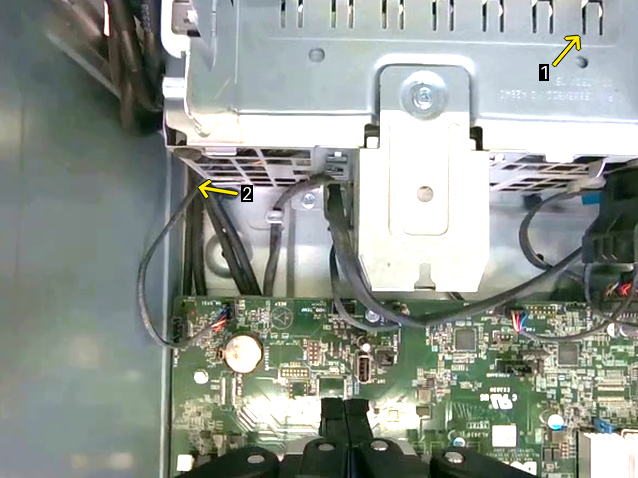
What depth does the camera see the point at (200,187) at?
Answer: Maybe 227 mm.
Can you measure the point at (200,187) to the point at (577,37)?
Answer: approx 180 mm
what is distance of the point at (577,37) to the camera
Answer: Depth: 162 mm.
